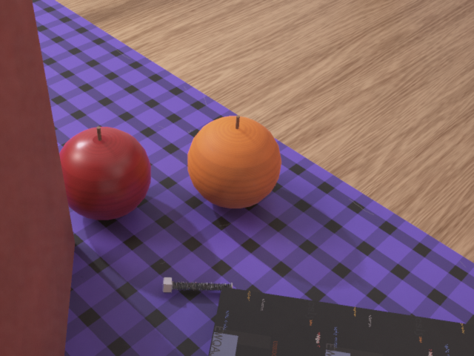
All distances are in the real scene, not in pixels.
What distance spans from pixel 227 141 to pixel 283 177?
8.4 centimetres

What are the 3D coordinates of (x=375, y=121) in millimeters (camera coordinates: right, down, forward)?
(420, -172, 1848)

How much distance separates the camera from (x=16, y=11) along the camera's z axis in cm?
26.1

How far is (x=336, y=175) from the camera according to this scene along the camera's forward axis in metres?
1.655

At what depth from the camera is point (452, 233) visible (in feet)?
4.989

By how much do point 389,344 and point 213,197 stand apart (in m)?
0.151

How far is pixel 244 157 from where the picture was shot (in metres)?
0.409

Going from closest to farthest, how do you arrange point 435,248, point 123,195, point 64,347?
point 64,347 → point 123,195 → point 435,248

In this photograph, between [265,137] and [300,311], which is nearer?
[300,311]

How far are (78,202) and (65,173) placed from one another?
0.020 m

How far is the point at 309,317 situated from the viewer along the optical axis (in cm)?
36.8

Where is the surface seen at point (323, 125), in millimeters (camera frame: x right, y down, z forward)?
(258, -156, 1815)

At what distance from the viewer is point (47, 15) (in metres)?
0.644

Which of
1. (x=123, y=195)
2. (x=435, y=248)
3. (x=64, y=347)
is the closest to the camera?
(x=64, y=347)

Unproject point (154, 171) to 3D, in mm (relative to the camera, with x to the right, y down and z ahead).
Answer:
(-65, -5, 476)

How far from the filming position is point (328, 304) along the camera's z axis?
375 mm

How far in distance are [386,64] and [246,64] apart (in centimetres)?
48.7

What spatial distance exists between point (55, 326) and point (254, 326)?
113 millimetres

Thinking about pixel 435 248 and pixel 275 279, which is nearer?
pixel 275 279

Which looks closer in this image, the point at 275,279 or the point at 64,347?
the point at 64,347

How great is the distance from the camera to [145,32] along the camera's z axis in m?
2.150

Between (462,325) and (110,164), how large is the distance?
0.795 ft

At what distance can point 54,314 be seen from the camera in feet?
1.072
